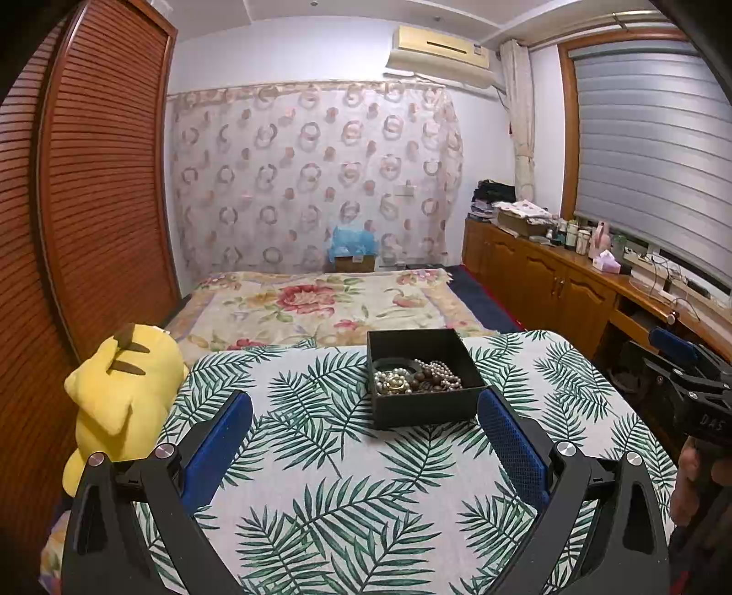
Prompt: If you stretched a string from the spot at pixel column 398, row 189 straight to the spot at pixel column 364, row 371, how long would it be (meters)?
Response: 1.963 meters

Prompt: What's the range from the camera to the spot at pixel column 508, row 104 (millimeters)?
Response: 1648 millimeters

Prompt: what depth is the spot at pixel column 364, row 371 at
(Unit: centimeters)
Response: 39.8 centimeters

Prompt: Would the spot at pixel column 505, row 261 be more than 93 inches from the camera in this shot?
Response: no

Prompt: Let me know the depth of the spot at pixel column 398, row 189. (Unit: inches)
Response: 80.5 inches

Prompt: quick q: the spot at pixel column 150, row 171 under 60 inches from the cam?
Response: yes

